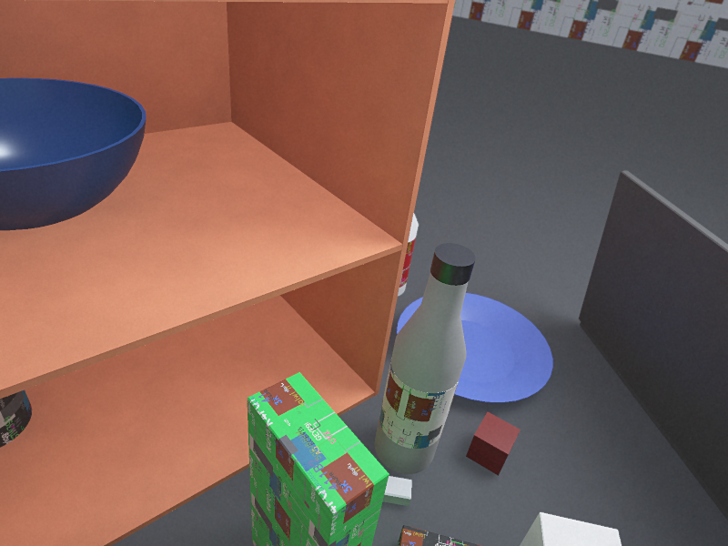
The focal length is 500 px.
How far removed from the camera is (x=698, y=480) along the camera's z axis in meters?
0.500

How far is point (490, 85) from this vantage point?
1687 millimetres

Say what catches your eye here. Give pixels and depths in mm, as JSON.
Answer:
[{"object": "bottle", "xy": [426, 366], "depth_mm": 392}, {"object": "box", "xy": [308, 471], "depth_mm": 268}, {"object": "block", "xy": [492, 443], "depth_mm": 470}]

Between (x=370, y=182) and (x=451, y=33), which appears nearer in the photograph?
(x=370, y=182)

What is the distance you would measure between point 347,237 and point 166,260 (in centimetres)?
14.6

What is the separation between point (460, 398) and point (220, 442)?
0.257 metres

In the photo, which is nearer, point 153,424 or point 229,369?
point 153,424

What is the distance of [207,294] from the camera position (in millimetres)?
348

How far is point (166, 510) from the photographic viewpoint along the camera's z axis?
1.361 ft

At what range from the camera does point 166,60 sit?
1.743ft

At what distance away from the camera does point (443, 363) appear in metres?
0.391

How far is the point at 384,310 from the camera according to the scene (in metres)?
0.481

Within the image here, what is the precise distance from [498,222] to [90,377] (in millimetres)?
679

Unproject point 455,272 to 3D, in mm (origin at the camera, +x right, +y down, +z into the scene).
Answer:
(65, 0, 354)

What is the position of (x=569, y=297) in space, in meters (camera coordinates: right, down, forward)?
(0.302, 0.036, 0.738)

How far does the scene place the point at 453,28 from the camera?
8.236 feet

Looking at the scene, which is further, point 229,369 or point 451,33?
point 451,33

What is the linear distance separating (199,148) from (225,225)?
0.163 m
